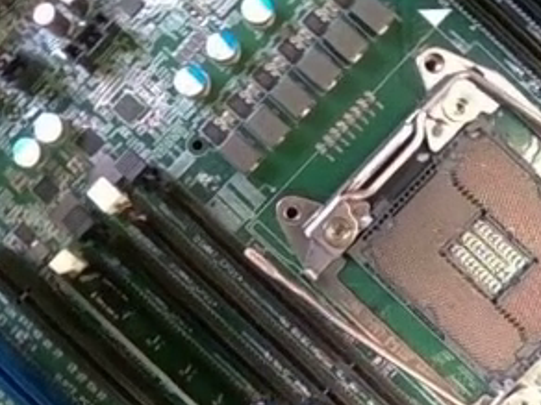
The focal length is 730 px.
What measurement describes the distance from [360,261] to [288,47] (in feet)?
0.205

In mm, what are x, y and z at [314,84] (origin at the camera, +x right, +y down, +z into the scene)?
(12, -32, 200)

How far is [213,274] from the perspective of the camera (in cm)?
20.1

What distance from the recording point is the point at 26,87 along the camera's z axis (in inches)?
7.99

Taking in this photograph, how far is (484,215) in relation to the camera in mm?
201

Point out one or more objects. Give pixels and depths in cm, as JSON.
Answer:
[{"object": "empty CPU socket", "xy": [497, 245], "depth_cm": 20.2}]

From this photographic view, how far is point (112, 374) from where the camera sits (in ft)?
0.650

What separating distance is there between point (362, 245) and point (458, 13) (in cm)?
6.8

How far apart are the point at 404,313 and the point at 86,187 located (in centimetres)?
9.7

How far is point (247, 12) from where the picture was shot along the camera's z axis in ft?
0.642

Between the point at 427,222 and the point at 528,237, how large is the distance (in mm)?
28

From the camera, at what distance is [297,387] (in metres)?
0.205

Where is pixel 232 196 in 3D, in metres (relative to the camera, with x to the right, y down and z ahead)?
(-0.011, -0.001, 0.205)

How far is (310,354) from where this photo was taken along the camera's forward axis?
0.205 m

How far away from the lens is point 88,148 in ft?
0.677
